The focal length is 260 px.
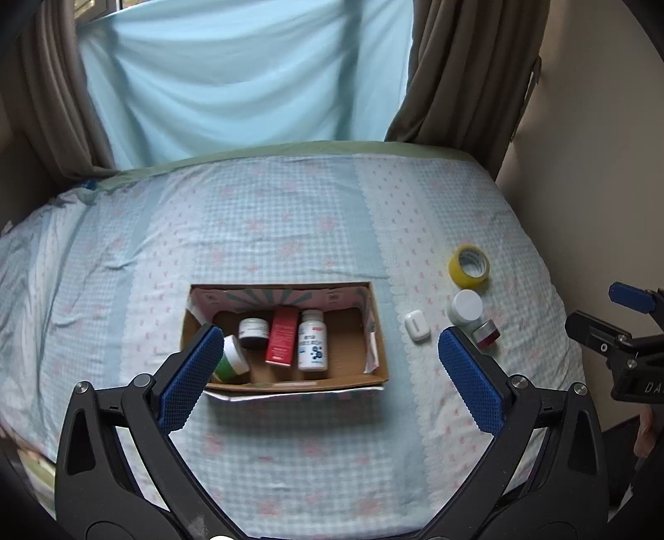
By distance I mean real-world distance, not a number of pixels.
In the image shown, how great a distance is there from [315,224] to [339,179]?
0.563 feet

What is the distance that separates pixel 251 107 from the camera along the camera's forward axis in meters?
0.830

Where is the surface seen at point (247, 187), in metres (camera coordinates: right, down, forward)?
(-0.233, -0.181, 0.652)

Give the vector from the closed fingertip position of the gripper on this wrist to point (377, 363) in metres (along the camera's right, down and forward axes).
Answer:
(0.066, 0.128, 0.222)

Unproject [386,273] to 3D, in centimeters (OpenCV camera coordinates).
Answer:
(11.2, 4.2, 53.0)

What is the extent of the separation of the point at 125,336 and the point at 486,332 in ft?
2.487

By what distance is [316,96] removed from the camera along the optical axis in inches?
33.06

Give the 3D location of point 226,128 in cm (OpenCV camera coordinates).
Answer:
(-43.1, -50.7, 88.2)

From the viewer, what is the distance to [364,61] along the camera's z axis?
2.403 feet

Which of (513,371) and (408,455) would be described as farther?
(513,371)

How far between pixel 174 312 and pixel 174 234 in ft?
0.714

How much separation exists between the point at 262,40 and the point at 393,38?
459 millimetres

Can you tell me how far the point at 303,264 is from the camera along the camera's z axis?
533 millimetres

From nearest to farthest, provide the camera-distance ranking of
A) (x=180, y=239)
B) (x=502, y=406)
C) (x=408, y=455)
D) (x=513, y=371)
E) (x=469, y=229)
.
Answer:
1. (x=502, y=406)
2. (x=408, y=455)
3. (x=513, y=371)
4. (x=180, y=239)
5. (x=469, y=229)

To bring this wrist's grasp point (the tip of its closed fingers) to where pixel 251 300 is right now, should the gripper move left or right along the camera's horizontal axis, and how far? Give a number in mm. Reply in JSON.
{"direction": "left", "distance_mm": 143}

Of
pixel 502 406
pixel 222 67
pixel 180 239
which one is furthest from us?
pixel 222 67

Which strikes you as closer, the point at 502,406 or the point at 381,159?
the point at 502,406

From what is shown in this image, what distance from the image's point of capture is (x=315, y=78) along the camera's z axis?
0.774 meters

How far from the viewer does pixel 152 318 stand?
1.421 feet

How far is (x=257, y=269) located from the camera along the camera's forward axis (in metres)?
0.520

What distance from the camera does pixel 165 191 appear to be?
637 millimetres

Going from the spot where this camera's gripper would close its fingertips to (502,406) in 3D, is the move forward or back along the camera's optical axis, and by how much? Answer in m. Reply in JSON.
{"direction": "back", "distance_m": 0.073}

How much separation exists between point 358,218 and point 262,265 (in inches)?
9.83

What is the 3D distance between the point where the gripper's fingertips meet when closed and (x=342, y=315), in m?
0.354

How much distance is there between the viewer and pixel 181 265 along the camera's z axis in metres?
0.511

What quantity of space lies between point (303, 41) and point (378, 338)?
3.009ft

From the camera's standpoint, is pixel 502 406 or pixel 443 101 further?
pixel 443 101
